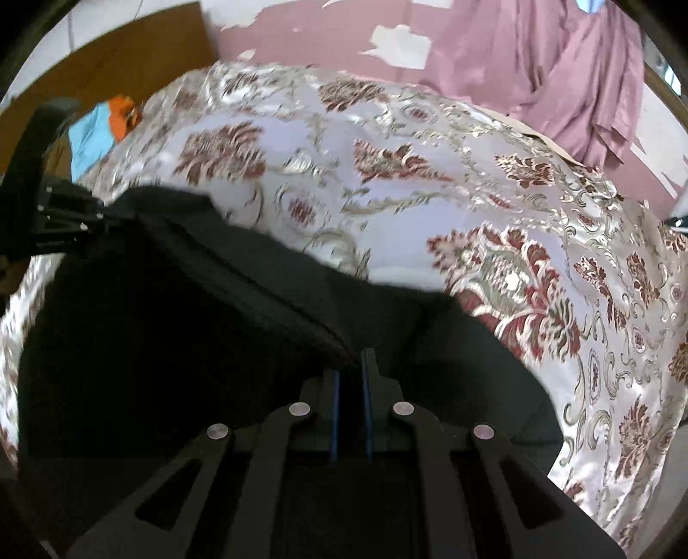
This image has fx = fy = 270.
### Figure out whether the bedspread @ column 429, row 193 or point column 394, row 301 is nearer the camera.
Point column 394, row 301, it seems.

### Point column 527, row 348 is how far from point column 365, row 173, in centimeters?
Around 34.6 cm, point to point.

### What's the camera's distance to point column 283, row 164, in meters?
0.331 m from the camera.

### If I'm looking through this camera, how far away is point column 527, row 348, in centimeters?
Close to 17.9 cm.

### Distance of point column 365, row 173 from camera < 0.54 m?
yep

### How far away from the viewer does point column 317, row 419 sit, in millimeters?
It's roughly 72 mm from the lens.

